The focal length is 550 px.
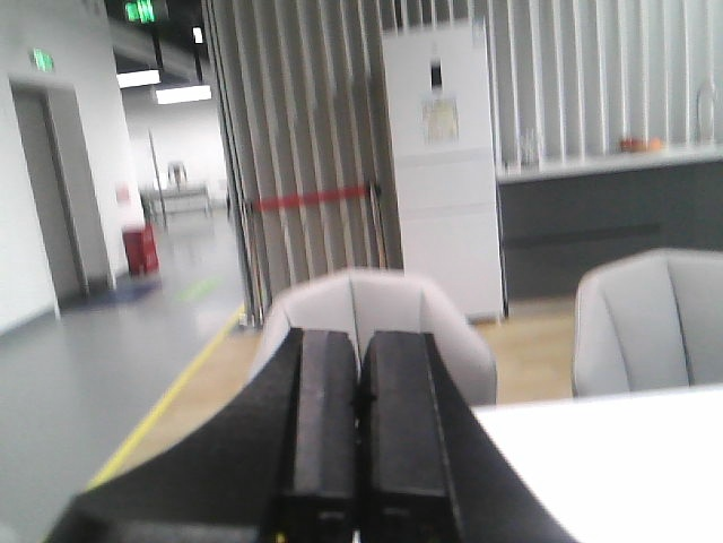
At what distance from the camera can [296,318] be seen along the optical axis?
1.139 meters

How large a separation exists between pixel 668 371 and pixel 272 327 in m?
0.758

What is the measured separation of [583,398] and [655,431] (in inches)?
7.04

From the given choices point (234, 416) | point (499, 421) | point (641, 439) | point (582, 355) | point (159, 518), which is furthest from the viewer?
point (582, 355)

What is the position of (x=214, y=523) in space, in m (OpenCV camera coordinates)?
(-0.017, 0.031, 0.062)

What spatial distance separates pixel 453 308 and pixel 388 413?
1.079 m

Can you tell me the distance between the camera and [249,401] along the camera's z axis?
86mm

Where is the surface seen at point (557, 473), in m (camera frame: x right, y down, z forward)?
(0.246, 0.286, 0.704)

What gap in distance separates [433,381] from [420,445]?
0.017m

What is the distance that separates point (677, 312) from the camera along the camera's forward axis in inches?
41.73

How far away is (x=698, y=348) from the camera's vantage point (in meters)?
1.040

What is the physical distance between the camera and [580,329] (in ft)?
3.360

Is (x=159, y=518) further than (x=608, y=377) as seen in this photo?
No

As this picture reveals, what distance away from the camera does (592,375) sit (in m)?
0.973

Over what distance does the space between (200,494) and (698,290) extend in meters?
1.179

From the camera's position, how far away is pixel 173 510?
0.208ft

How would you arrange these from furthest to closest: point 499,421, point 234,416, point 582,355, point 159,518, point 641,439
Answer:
point 582,355 → point 499,421 → point 641,439 → point 234,416 → point 159,518

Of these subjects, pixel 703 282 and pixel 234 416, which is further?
pixel 703 282

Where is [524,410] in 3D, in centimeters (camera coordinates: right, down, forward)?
(25.5, 25.7, 87.7)

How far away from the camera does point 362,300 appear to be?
3.867 ft

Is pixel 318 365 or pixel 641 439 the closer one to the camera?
pixel 318 365

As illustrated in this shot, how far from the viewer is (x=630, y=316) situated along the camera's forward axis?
3.427 feet
